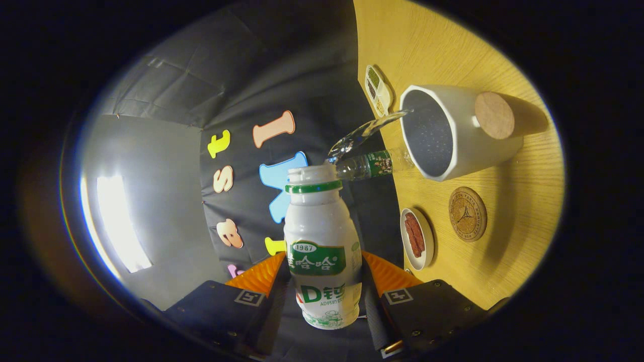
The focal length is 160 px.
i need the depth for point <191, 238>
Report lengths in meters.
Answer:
About 0.958 meters.
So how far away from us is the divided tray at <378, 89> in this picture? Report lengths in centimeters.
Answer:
About 39.9 centimeters.
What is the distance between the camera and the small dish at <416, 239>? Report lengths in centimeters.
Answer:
About 40.1 centimeters.
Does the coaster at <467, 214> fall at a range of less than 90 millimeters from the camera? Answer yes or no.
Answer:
No.
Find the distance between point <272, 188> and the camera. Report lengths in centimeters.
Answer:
About 84.9 centimeters.
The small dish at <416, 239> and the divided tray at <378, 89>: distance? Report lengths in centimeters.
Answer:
About 51.9 centimeters.
